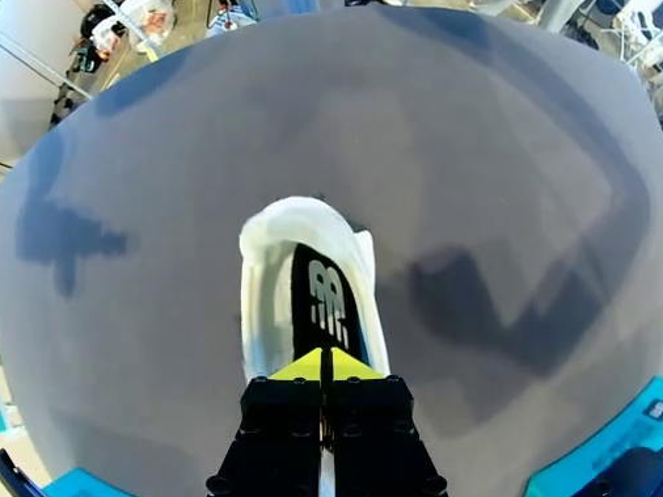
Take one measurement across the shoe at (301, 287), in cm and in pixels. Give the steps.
Actual size: about 7.1 cm
Edges: (242, 290), (374, 284)
Size in pixels = sqrt((374 - 242)^2 + (290 - 284)^2) = 132 px
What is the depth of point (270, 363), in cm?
14.1
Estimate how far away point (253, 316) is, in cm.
14.5
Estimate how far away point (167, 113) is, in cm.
25.6
